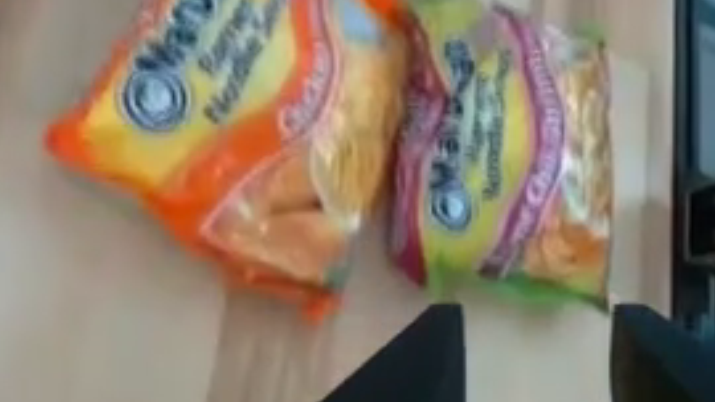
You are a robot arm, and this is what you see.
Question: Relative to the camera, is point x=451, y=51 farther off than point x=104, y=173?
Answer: yes

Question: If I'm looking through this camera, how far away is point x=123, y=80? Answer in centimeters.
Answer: approximately 28.3 centimeters

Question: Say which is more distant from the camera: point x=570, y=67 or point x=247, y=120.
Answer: point x=570, y=67

